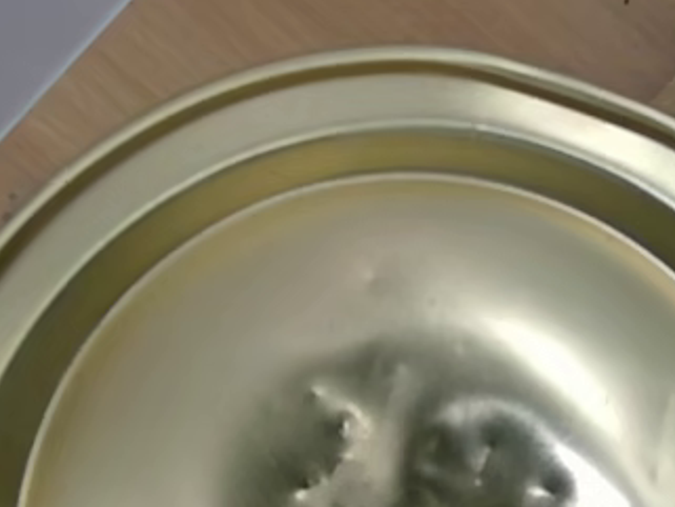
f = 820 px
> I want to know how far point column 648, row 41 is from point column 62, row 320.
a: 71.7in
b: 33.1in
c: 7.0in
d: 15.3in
c: 7.0in
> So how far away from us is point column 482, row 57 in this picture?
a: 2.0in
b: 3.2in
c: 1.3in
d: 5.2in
d: 5.2in
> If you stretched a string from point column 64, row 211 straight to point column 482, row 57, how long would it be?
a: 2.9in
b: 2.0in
a: 2.9in
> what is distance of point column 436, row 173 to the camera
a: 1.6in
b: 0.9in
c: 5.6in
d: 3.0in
c: 5.6in
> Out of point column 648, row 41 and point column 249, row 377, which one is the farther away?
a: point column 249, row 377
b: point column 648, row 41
b: point column 648, row 41
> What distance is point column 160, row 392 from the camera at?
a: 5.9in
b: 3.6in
a: 5.9in
